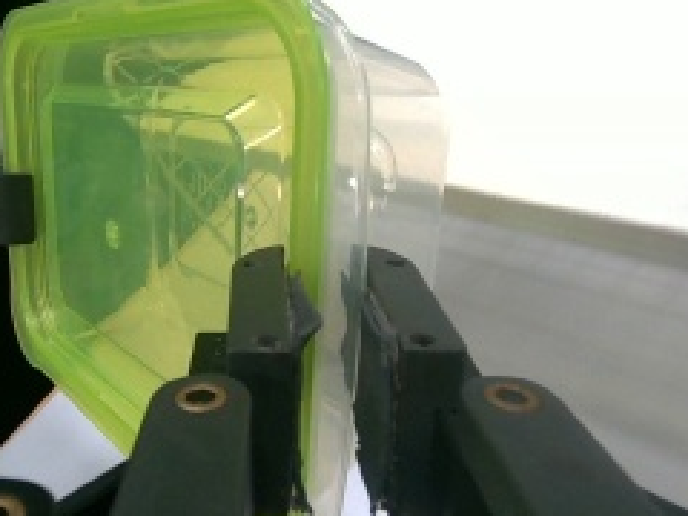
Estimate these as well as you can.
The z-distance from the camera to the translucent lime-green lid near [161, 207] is 17.8 centimetres.
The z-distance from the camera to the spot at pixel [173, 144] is 17.0 centimetres.
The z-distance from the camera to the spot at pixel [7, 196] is 19.2 centimetres.
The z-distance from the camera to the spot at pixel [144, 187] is 17.9 centimetres.
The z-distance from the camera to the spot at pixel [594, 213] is 42.3 centimetres.
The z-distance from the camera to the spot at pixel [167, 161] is 17.2 centimetres.
